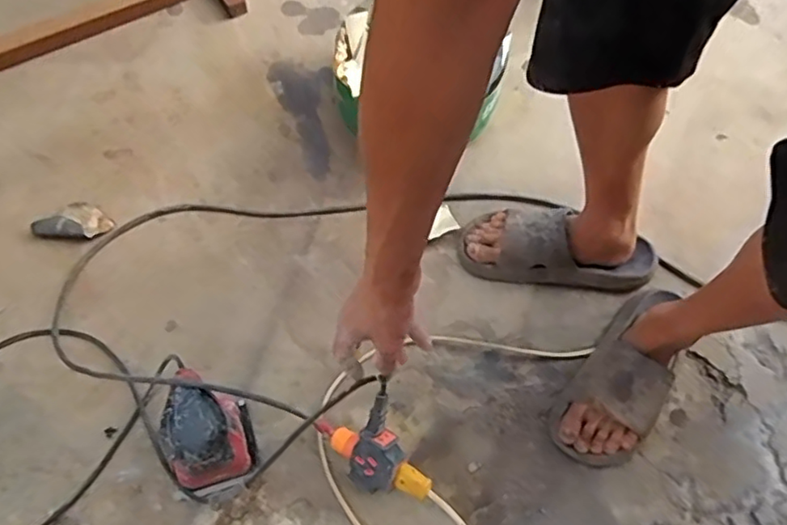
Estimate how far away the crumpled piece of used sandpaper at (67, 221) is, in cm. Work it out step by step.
Endpoints: (31, 223), (114, 223)
Real size: about 12.8 cm
Size in the image = 114 - 31 = 83 px
Focal length: about 600 px
Distance = focal length * real size / size in the image = 600 * 12.8 / 83 = 92.5 cm
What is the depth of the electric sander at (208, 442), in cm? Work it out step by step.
Endpoints: (208, 389), (208, 500)
Real size: about 13.6 cm
Size in the image = 500 - 389 = 111 px
Distance = focal length * real size / size in the image = 600 * 13.6 / 111 = 73.5 cm
